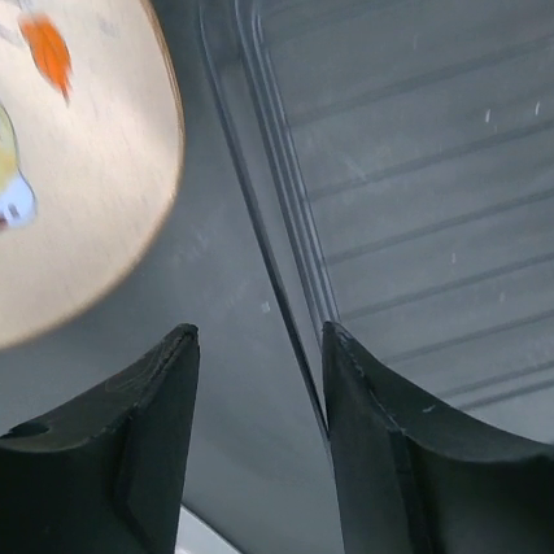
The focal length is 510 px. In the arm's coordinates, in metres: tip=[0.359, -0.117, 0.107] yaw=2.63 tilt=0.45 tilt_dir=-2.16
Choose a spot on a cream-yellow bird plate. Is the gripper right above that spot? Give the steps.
Cream-yellow bird plate: pixel (9, 134)
Where the gripper would land: (253, 232)
Error right in the image ≈ -0.095 m
Error up in the image ≈ 0.048 m
Image right, in the arm's axes = (cos(yaw), sin(yaw)) = (cos(2.63), sin(2.63)) = (-0.872, 0.490)
Image up, in the arm's axes = (-sin(yaw), cos(yaw)) = (-0.490, -0.872)
Move = error right × image right + error up × image up = -0.095 × (-0.872, 0.490) + 0.048 × (-0.490, -0.872) = (0.059, -0.088) m
Target = tip + move = (0.359, -0.117) + (0.059, -0.088) = (0.418, -0.205) m
Distance to move = √(0.059² + (-0.088)²) = 0.106 m
Lined up (within 0.02 m)? 0.106 ≥ 0.02, so no
